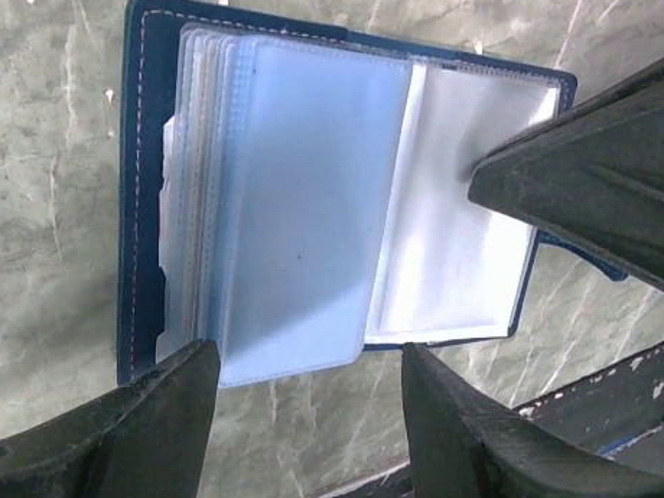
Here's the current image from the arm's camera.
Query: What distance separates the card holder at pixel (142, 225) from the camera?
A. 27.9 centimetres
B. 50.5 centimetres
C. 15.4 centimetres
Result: C
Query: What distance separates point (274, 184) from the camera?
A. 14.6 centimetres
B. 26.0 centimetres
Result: A
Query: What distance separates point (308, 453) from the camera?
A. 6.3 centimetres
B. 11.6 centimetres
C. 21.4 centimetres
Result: C
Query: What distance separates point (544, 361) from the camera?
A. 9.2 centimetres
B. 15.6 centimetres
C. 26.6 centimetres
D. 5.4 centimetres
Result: C
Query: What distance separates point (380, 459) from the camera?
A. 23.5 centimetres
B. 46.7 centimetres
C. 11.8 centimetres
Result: A
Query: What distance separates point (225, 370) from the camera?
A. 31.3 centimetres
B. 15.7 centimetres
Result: B
